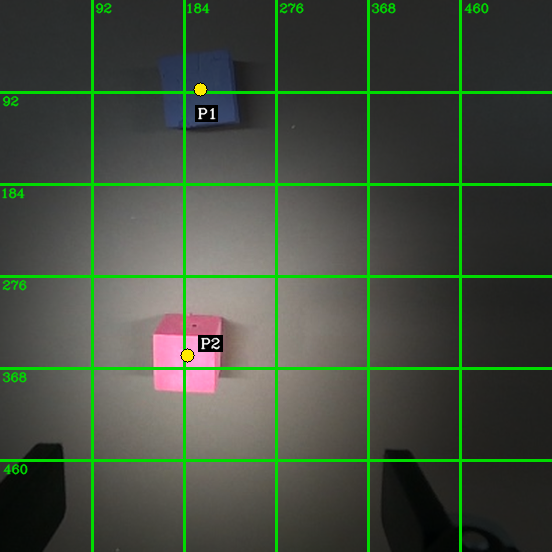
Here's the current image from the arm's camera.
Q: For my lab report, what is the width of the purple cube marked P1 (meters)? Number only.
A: 0.066
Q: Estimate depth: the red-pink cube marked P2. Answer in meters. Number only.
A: 0.521
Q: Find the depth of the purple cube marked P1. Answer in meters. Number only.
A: 0.460
